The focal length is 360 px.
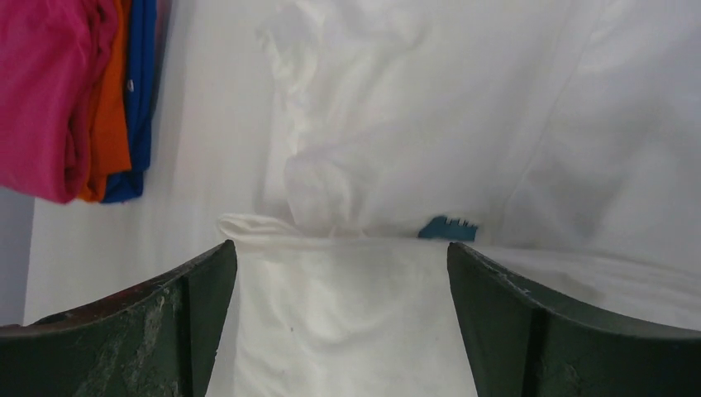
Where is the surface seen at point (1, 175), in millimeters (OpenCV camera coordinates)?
(-278, -20, 281)

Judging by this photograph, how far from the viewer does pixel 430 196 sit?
184 mm

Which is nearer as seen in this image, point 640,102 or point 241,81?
point 640,102

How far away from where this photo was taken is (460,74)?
0.177 meters

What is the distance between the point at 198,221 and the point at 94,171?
99 mm

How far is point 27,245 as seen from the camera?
541mm

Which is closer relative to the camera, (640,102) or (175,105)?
(640,102)

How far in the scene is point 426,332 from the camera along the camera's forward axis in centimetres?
18.3

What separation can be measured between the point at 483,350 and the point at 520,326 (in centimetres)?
2.8

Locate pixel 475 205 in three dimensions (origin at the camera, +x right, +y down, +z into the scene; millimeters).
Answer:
(60, 2, 172)

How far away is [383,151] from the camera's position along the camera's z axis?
0.654 ft

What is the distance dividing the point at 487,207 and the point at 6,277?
69.8 cm

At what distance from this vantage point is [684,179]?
13.1 centimetres

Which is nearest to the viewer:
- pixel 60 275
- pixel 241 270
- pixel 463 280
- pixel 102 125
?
pixel 463 280

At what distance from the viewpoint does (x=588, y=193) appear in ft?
0.483

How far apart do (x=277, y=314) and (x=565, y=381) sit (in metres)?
0.197

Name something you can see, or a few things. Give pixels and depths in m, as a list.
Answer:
- white t-shirt (430, 108): 0.185 m

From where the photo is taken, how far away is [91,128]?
0.939 ft
